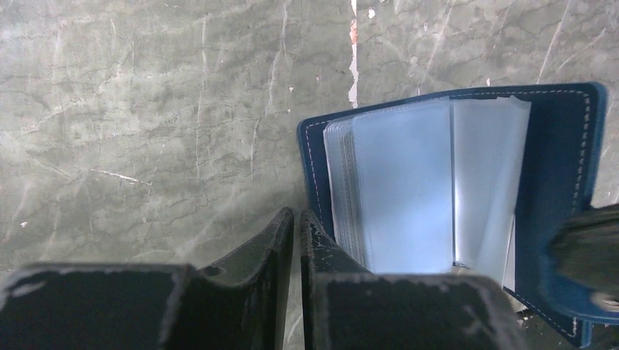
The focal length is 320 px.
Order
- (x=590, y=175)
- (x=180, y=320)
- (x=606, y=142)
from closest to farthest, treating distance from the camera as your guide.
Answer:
1. (x=180, y=320)
2. (x=590, y=175)
3. (x=606, y=142)

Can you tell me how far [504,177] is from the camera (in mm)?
133

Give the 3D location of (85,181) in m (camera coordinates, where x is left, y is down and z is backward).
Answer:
(0.087, 0.002, -0.122)

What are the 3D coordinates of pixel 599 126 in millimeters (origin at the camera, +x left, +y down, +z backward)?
(-93, -16, -99)

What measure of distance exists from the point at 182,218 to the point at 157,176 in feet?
0.069

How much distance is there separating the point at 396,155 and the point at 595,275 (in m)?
0.082

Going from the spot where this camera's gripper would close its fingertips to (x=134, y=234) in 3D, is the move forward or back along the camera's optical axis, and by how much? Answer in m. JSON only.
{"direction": "back", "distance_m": 0.018}

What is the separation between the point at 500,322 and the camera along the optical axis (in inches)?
1.21

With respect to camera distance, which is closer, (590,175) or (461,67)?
(590,175)

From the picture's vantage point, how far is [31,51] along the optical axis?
0.108 meters

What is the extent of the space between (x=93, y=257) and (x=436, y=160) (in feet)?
0.514

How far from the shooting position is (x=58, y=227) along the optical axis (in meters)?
0.122

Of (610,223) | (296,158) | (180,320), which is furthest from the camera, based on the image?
(296,158)

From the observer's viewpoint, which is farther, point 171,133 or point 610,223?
point 171,133

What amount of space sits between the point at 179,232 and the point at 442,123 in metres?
0.130

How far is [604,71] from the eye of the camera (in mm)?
206

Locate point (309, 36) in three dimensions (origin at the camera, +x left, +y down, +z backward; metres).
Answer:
(0.000, -0.062, -0.138)

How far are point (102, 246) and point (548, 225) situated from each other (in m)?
0.176

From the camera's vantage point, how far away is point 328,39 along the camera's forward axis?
141 millimetres

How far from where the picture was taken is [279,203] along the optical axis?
15.0cm

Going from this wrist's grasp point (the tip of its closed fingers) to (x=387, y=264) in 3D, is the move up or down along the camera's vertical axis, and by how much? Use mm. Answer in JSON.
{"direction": "down", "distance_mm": 26}

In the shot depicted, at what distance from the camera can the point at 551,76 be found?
191 millimetres

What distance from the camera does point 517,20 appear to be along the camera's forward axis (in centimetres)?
17.4

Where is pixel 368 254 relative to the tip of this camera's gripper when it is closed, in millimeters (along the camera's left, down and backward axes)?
(-35, 20, -3)

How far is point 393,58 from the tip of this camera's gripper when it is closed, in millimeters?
89

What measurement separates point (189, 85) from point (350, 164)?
75 millimetres

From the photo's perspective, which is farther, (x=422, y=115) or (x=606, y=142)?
(x=606, y=142)
